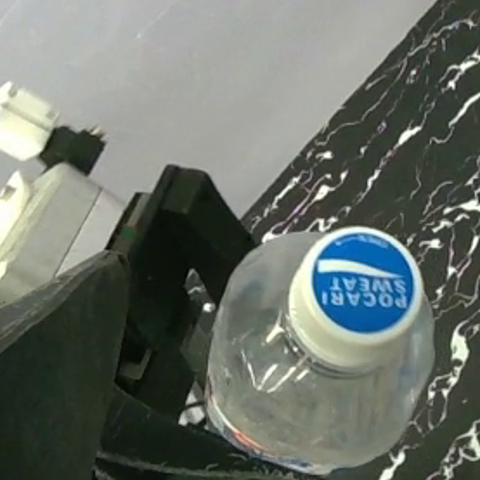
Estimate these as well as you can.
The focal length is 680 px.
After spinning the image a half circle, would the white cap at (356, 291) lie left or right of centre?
Left
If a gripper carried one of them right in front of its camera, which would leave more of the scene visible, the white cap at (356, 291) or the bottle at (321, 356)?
The white cap
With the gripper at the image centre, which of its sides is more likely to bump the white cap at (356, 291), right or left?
Right
